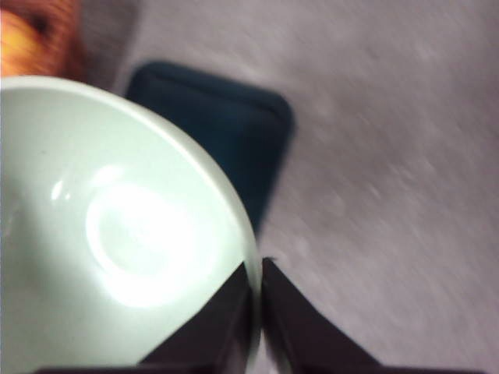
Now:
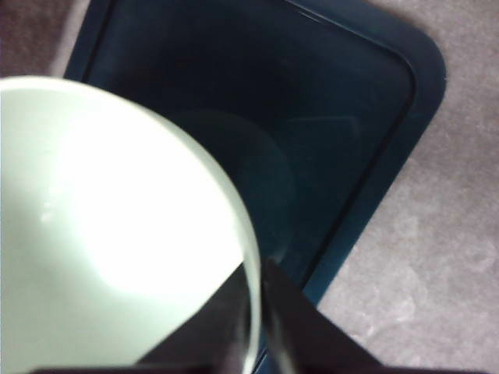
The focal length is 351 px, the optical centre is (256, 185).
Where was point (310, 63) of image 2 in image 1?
[236, 121]
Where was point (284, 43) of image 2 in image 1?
[222, 113]
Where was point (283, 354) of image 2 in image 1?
on the gripper
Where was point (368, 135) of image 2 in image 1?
[269, 152]
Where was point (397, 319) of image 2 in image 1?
[302, 254]
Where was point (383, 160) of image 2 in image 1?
[278, 162]
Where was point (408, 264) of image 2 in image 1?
[302, 219]
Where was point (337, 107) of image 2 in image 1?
[252, 140]
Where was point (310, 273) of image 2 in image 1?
hidden
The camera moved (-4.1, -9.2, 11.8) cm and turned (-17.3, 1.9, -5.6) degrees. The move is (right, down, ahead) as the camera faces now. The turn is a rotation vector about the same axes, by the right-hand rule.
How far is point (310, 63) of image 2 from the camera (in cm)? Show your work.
Match in image 1: (236, 121)
Lens distortion: small
With the camera's turn undone = (236, 121) rotated by (17.3, -1.9, 5.6) degrees = (234, -1)
Parallax in x = 234 - 310 = -76 px
Pixels from centre = 234 - 256 = -22 px
Depth = (focal length * move right - pixels from centre * move ahead) / parallax = (351 * (-4.1) - (-22) * 11.8) / (-76) = (-1439.1 - (-259.6)) / (-76) = -1179.5 / (-76) = 15.5 cm
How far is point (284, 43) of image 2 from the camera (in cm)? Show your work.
Match in image 1: (222, 113)
Lens distortion: small
With the camera's turn undone = (222, 113) rotated by (17.3, -1.9, 5.6) degrees = (219, -13)
Parallax in x = 219 - 284 = -65 px
Pixels from centre = 219 - 256 = -37 px
Depth = (focal length * move right - pixels from centre * move ahead) / parallax = (351 * (-4.1) - (-37) * 11.8) / (-65) = (-1439.1 - (-436.6)) / (-65) = -1002.5 / (-65) = 15.4 cm
